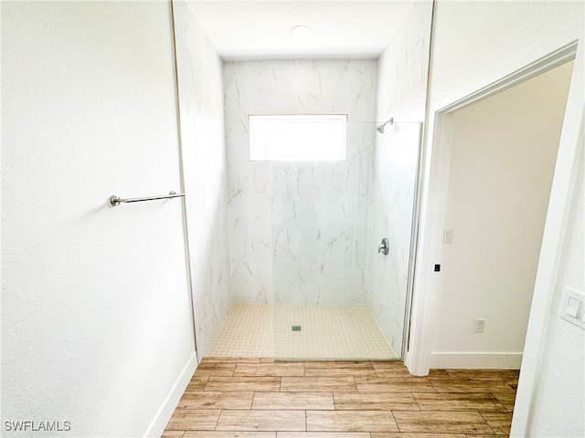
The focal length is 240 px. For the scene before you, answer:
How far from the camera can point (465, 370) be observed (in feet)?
6.24

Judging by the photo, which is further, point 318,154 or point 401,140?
point 318,154

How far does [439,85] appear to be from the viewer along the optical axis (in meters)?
1.55

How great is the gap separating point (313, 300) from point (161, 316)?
167 cm

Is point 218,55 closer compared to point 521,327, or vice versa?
point 521,327

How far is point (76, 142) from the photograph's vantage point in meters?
0.88

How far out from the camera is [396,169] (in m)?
2.11

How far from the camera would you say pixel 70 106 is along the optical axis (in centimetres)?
86

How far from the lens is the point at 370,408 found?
159 centimetres

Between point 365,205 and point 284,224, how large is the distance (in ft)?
2.83

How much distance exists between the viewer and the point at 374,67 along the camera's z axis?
2.59 m

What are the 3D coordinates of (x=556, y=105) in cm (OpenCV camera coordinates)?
(177, -76, 160)

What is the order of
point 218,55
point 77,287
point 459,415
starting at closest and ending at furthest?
point 77,287 < point 459,415 < point 218,55

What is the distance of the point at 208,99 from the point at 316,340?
248 centimetres

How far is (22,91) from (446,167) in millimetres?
2057

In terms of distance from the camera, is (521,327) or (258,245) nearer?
(521,327)

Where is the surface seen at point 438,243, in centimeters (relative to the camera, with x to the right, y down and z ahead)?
(104, 17, 171)

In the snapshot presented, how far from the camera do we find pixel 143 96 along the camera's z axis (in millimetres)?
1264

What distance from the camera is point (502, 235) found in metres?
1.75

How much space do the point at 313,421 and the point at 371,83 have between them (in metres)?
3.07

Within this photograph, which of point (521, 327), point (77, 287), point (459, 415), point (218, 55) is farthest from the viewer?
point (218, 55)

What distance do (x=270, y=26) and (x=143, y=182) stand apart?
5.51ft

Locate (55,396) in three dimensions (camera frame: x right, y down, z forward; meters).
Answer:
(-0.81, 0.61, 0.82)
